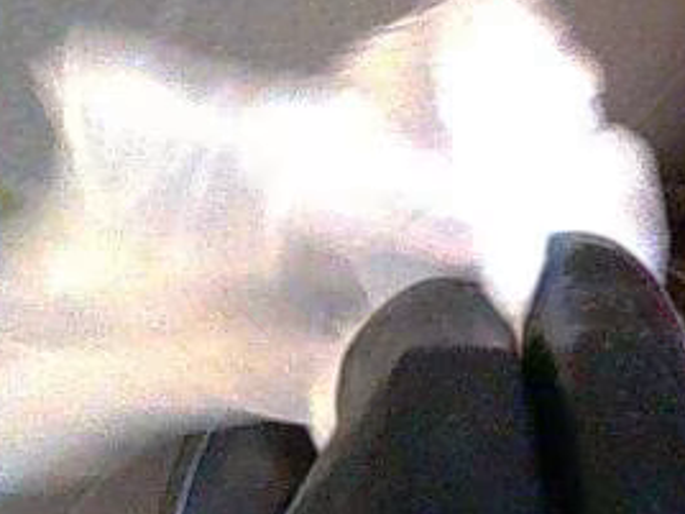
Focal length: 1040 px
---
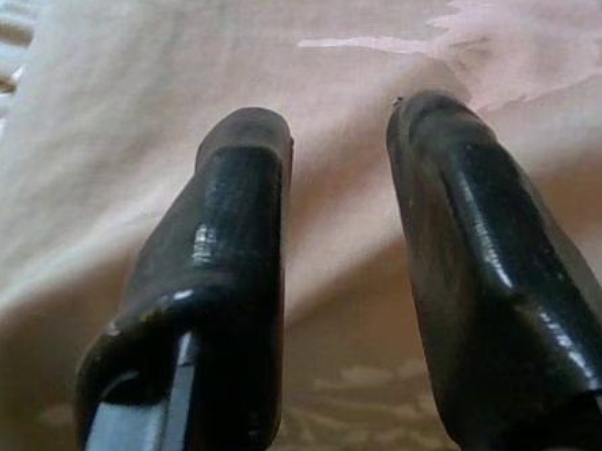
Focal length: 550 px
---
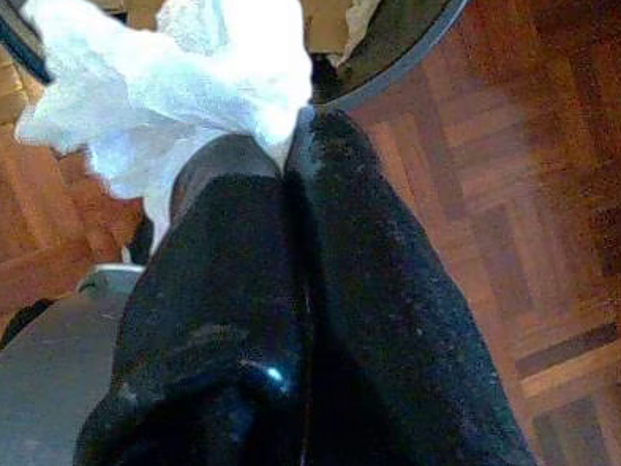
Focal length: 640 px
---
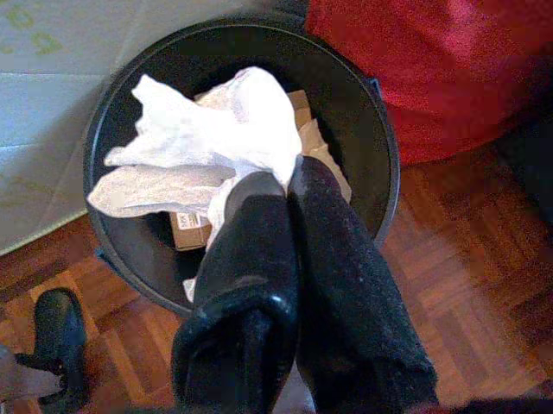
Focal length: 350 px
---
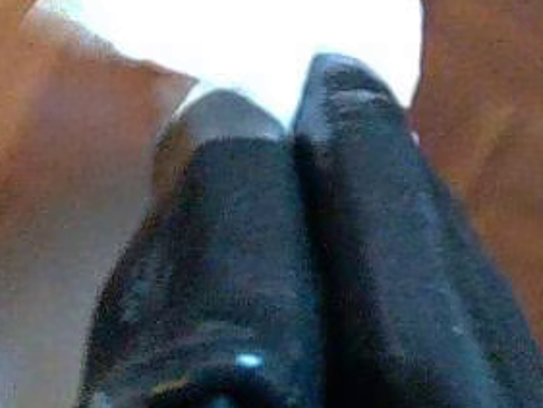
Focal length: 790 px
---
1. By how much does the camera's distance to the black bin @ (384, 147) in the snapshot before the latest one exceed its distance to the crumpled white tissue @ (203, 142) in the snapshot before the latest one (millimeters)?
Around 259 mm deeper.
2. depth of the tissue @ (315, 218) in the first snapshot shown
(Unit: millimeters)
Roughly 97 mm.
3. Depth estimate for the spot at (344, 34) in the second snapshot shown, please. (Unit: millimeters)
The depth is 192 mm.
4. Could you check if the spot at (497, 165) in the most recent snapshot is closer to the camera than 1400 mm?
yes
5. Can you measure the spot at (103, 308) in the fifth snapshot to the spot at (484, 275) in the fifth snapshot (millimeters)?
approx 30 mm
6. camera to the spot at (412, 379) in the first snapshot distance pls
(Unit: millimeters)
67 mm.
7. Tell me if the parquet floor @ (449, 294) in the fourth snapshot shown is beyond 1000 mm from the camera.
no
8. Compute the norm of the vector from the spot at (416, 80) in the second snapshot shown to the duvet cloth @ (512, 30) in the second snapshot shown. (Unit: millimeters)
approx 40 mm
